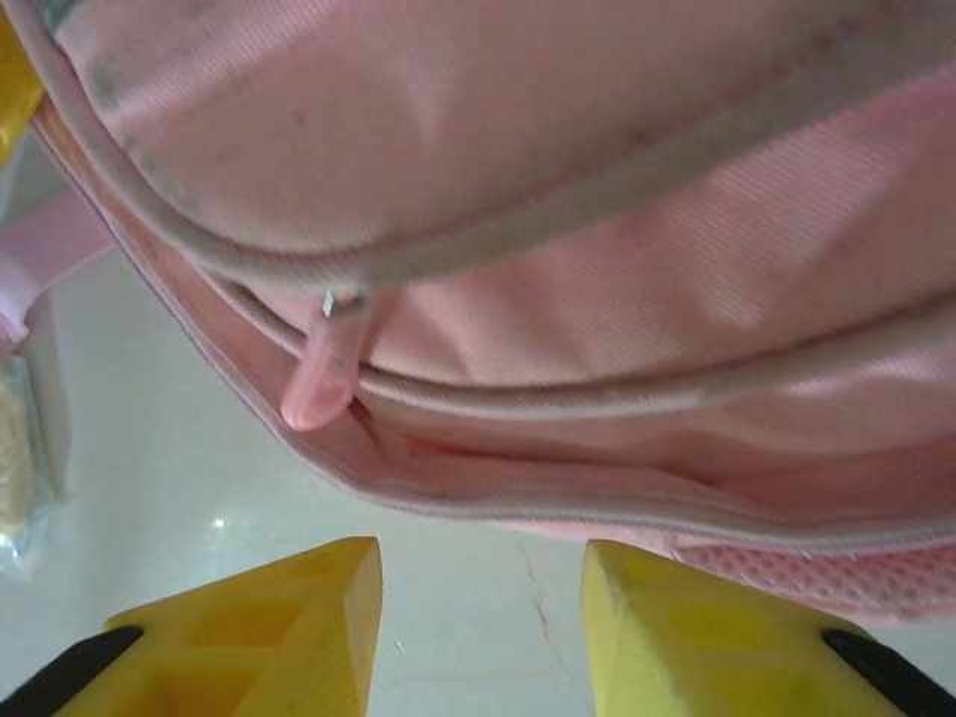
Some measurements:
If you want to line up with the pink strap located at <64, 235>, is it a left or a right move? Reply in plain English. Answer: For alignment with the pink strap located at <64, 235>, the direction of travel is left.
what's the forward distance to the pink strap located at <64, 235> from the fingertips along the gripper's pointing direction
(Unit: mm) Reply in plain English. Answer: To be level with the pink strap located at <64, 235>, the gripper must still advance 133 mm.
